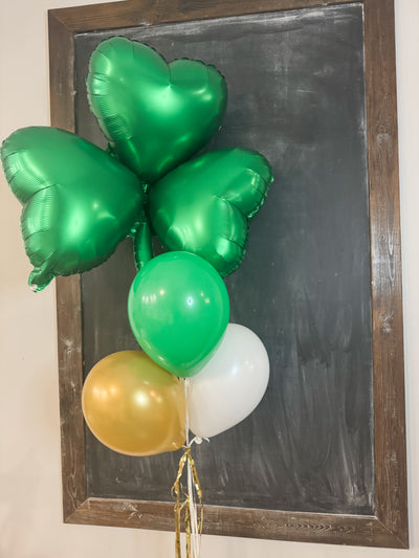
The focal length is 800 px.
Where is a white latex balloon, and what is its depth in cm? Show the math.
Position in the image: (228, 383)
Endpoints: (199, 436), (255, 334)
Span in the image = √((255 - 199)² + (436 - 334)²) = 116 px
Real span ≈ 32.7 cm
Distance from the camera = focal length · real span / span in the image = 800 · 32.7 / 116 = 225.5 cm
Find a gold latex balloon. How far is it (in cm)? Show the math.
Position in the image: (134, 405)
Endpoints: (93, 366), (181, 446)
Span in the image = √((181 - 93)² + (446 - 366)²) = 119 px
Real span ≈ 33.3 cm
Distance from the camera = focal length · real span / span in the image = 800 · 33.3 / 119 = 223.9 cm
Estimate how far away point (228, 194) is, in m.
2.223
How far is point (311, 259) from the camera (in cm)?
256.9
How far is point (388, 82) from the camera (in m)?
2.505
